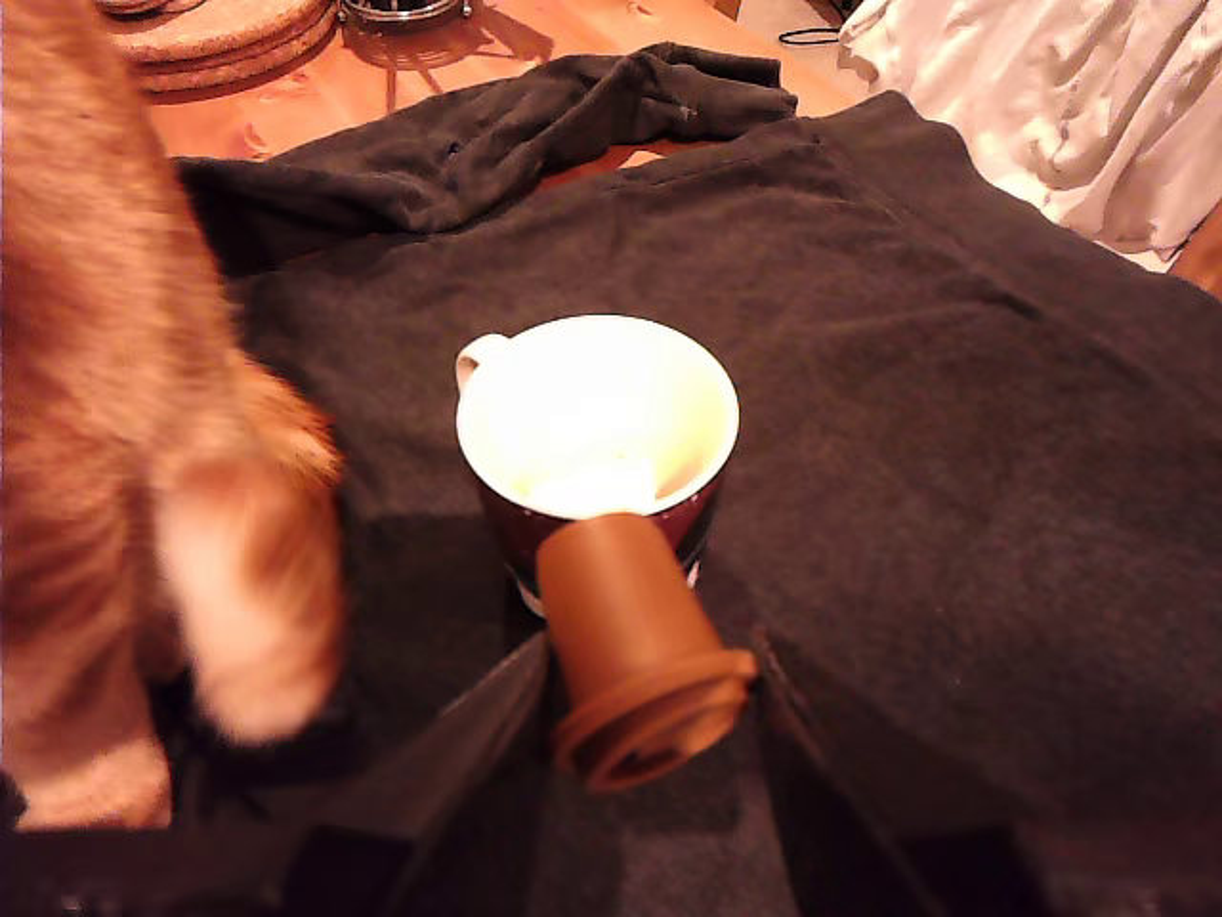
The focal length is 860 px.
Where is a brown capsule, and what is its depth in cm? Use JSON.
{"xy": [638, 660], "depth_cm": 11.2}
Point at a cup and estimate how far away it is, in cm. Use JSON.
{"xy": [594, 425], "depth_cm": 29.3}
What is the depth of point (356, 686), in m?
0.277
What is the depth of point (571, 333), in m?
0.274
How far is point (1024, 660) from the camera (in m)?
0.282
